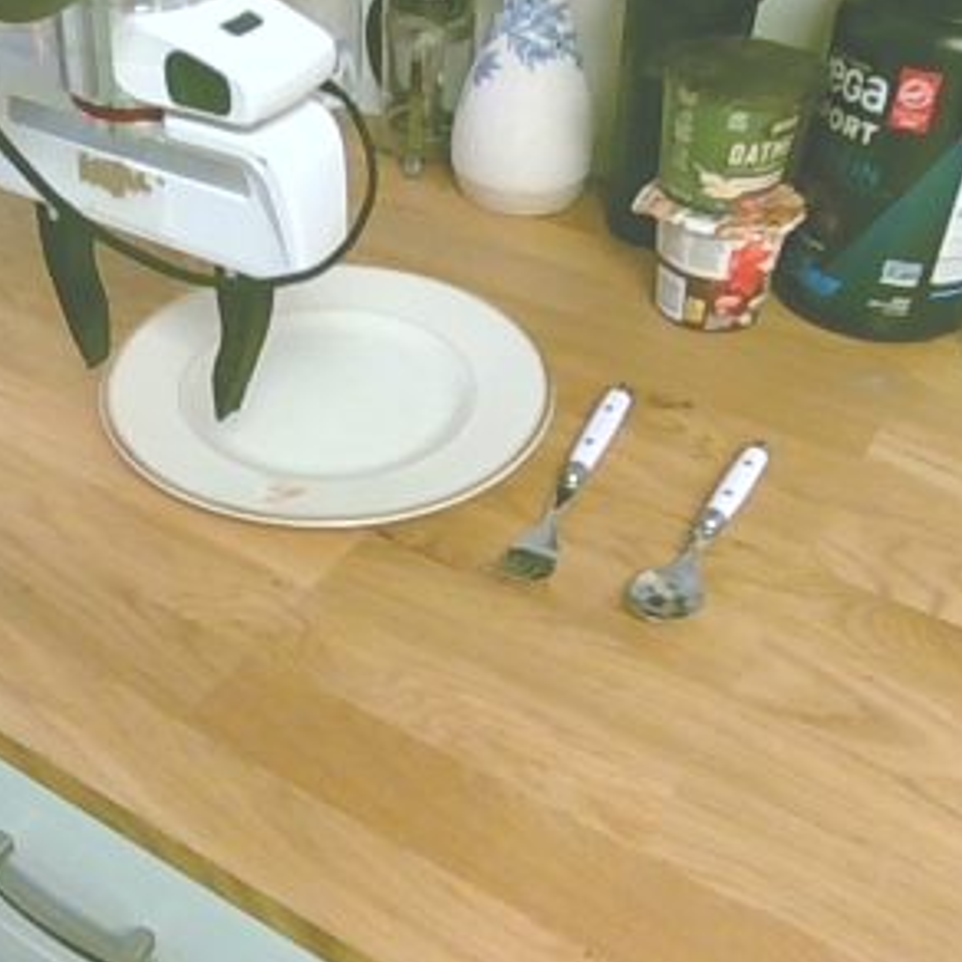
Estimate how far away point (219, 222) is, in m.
0.58
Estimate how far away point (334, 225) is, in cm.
57.4
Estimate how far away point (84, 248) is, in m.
0.65
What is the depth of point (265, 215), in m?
0.56
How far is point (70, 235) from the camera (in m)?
0.65
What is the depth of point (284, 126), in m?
0.54
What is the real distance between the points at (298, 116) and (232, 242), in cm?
6.5
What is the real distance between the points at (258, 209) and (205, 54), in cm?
7.1
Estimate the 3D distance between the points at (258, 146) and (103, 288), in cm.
17.5
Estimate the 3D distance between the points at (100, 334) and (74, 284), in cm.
3.4
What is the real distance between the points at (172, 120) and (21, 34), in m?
0.11
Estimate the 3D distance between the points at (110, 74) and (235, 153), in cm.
6.0
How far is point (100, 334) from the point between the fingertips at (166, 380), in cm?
4.3
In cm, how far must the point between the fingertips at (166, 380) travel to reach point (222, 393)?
5.0
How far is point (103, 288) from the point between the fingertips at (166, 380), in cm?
5.8
